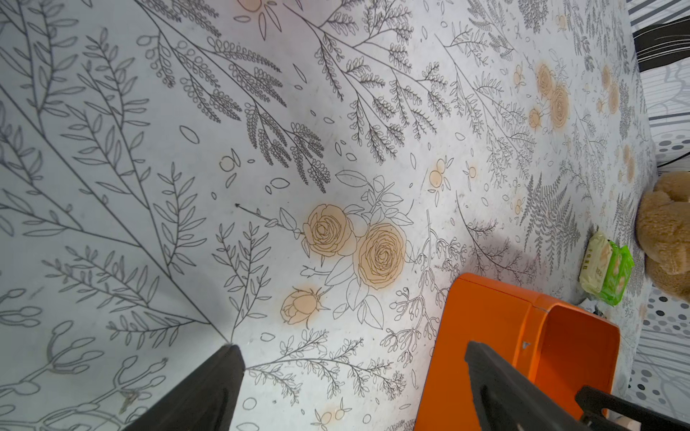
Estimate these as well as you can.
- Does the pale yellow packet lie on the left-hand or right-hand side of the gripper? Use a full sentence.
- For alignment with the pale yellow packet, the direction of travel is right.
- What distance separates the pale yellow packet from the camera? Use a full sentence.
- The photo places the pale yellow packet at a depth of 31.6 cm.
